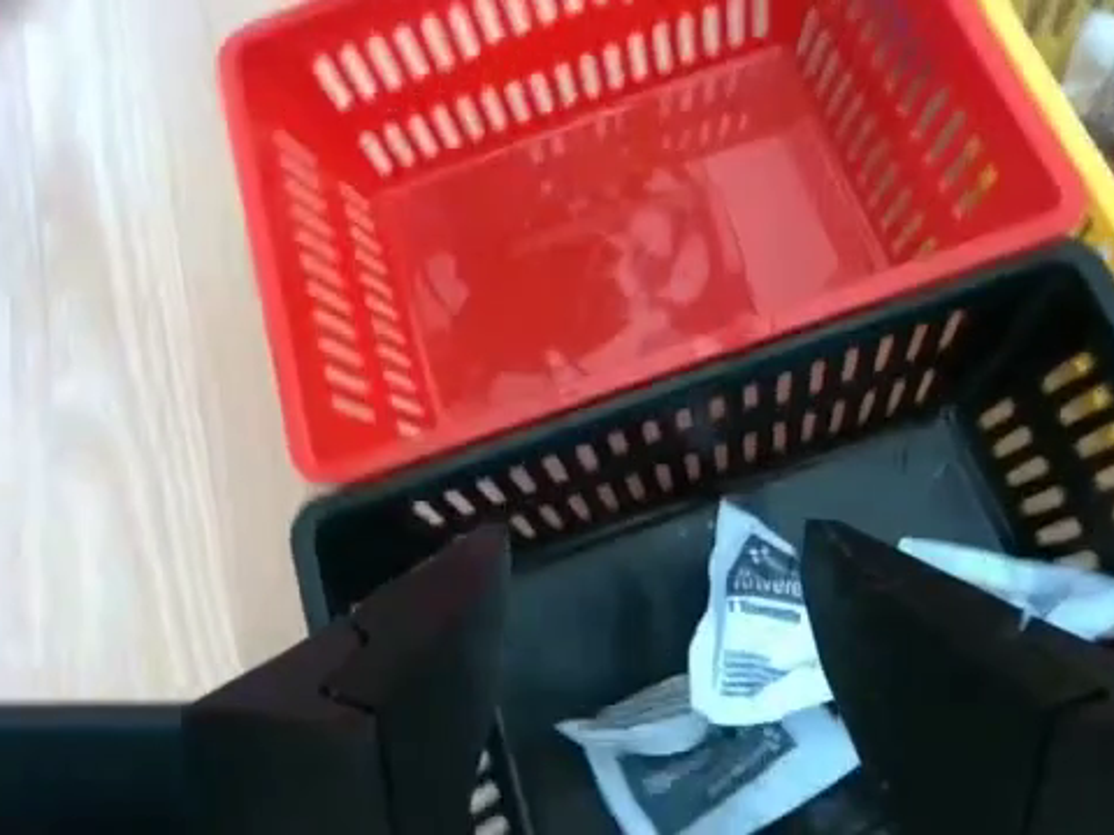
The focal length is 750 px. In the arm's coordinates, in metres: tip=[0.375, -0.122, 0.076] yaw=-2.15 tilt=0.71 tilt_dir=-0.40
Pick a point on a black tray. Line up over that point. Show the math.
Black tray: at (602, 502)
Going straight down, the gripper lands at: (673, 602)
Error right in the picture ≈ -0.015 m
Error up in the picture ≈ 0.020 m
Picture right, in the arm's axes = (cos(yaw), sin(yaw)) = (cos(-2.15), sin(-2.15)) = (-0.547, -0.837)
Picture up, in the arm's axes = (-sin(yaw), cos(yaw)) = (0.837, -0.547)
Move = error right * picture right + error up * picture up = -0.015 * (-0.547, -0.837) + 0.020 * (0.837, -0.547) = (0.025, 0.002) m
Target = tip + move = (0.375, -0.122) + (0.025, 0.002) = (0.400, -0.120) m
Length of the move = sqrt(0.025^2 + 0.002^2) = 0.025 m
Lined up to begin with (within 0.02 m)? 0.025 >= 0.02, so no
